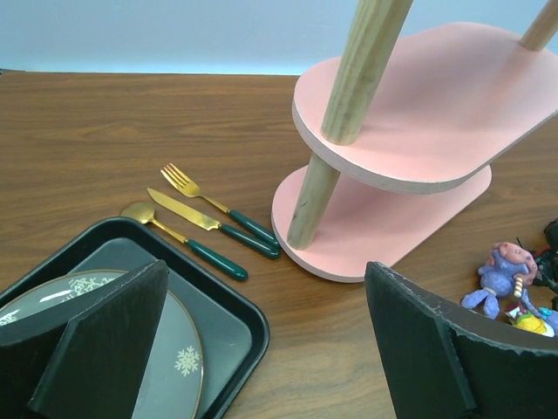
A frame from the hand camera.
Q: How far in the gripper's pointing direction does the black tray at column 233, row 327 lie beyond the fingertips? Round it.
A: About 7 cm
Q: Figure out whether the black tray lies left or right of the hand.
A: Left
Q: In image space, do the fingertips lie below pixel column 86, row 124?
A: Yes
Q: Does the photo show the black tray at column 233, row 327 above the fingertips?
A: No
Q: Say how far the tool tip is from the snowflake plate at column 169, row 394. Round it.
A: About 23 cm
